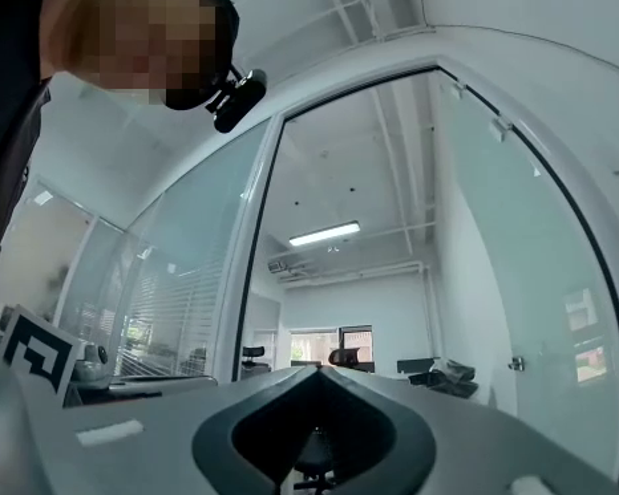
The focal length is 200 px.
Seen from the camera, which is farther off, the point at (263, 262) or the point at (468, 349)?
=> point at (263, 262)
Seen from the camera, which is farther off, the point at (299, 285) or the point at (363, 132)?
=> point at (299, 285)
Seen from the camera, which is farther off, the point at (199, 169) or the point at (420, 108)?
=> point at (420, 108)
